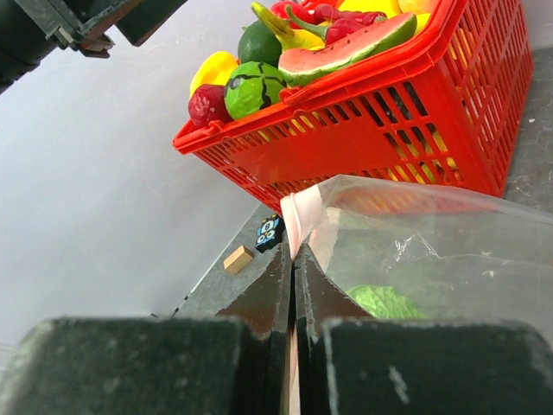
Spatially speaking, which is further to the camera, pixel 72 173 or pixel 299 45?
pixel 72 173

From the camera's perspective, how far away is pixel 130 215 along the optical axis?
29.93 inches

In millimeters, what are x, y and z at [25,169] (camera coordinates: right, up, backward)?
(-431, 66, -665)

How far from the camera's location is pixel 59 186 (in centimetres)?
69.3

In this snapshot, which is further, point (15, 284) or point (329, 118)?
point (15, 284)

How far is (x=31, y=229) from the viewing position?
68.3 cm

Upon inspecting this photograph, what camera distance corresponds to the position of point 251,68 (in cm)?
43.9

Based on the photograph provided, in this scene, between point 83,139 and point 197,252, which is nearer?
point 83,139

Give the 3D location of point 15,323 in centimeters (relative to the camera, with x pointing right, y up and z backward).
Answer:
(-46.9, -21.0, -69.5)

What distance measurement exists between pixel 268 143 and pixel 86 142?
0.410 metres

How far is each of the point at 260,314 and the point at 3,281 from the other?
0.767 meters

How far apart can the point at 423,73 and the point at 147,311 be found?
2.405 feet

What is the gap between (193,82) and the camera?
584 mm

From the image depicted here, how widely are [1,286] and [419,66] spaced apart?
2.469ft

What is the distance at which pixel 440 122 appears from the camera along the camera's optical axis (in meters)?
0.320

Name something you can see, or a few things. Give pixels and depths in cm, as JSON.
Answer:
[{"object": "small red fruit", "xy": [207, 104], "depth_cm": 50.1}]

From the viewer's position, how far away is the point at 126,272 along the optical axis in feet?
2.545

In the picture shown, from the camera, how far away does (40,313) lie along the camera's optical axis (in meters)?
0.713
